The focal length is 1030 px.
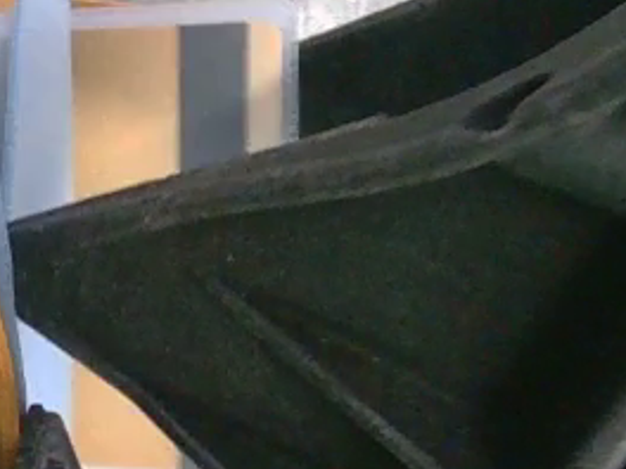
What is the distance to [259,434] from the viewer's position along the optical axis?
0.449 feet

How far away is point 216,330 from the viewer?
13.3 centimetres

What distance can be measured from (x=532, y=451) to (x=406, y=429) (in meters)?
0.01

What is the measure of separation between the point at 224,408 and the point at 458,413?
1.21 inches

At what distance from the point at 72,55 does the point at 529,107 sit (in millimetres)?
118

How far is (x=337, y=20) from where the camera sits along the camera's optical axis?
0.937 feet

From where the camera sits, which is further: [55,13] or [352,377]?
[55,13]

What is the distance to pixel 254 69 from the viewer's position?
0.648ft

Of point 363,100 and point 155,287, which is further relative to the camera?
point 363,100

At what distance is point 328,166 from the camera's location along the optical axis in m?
0.12

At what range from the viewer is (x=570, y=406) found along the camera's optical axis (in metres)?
0.12

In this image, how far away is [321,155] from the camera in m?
0.12

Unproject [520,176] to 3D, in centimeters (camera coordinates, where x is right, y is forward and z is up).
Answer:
(2.0, 11.2, 0.6)

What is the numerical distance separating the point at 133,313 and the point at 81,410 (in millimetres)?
80

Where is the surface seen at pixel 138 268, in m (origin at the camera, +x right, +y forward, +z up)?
(-0.023, 0.133, -0.004)

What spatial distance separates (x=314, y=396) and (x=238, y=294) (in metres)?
0.02

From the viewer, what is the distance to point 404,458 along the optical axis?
0.12 metres

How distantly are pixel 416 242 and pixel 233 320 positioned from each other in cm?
2.6

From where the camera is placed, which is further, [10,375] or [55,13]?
[55,13]

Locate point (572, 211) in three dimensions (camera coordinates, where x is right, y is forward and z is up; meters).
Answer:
(0.025, 0.112, 0.002)

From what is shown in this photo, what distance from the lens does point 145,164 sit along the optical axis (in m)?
0.20
